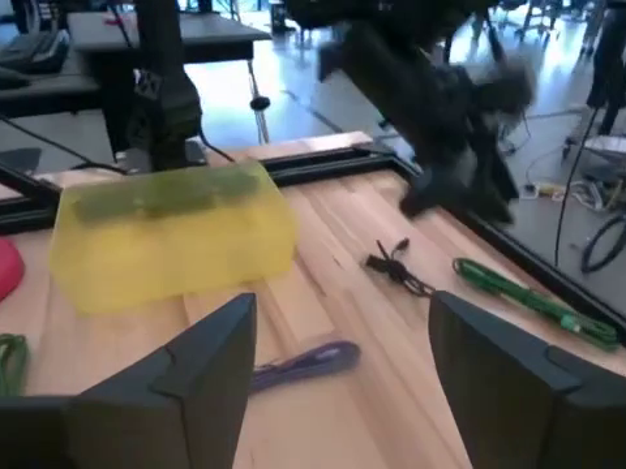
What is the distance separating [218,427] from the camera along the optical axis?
0.238 feet

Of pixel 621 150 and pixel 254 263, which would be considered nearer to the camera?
pixel 254 263

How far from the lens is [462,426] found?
9.0 centimetres

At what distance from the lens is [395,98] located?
33.5cm

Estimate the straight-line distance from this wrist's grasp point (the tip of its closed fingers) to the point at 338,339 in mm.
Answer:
316

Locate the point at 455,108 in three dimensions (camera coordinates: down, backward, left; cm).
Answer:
(-9.9, -33.6, -11.3)

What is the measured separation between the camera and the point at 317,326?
0.426 meters

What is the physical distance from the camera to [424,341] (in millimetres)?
414

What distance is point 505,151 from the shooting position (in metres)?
2.921

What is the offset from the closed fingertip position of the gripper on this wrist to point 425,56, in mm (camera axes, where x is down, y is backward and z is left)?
(-156, -216, -77)

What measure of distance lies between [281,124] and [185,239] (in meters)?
2.796

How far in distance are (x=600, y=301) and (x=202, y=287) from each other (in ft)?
1.396

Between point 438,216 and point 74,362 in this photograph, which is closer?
point 74,362

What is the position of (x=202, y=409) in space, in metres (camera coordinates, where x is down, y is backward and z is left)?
(0.026, -0.063, 0.017)

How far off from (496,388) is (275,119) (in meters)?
3.386

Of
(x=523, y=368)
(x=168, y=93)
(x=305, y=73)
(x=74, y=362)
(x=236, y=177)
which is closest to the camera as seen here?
(x=523, y=368)

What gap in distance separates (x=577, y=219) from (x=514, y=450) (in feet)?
8.290

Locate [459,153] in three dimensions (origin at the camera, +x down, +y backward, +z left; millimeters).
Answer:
(-65, -338, -116)

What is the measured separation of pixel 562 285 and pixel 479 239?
120 mm

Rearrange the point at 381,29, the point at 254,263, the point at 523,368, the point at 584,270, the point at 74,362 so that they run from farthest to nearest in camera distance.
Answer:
the point at 584,270 → the point at 254,263 → the point at 74,362 → the point at 381,29 → the point at 523,368

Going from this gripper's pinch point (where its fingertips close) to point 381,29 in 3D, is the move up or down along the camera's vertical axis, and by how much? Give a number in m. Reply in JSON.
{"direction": "up", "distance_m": 0.174}

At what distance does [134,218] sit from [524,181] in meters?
2.542

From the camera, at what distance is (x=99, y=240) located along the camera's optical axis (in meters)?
0.537

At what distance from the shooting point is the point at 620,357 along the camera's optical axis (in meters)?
0.403

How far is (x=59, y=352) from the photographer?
390 millimetres

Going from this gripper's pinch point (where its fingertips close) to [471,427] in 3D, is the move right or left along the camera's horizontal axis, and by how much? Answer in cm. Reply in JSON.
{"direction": "right", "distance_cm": 2.3}

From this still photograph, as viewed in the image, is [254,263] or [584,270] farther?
[584,270]
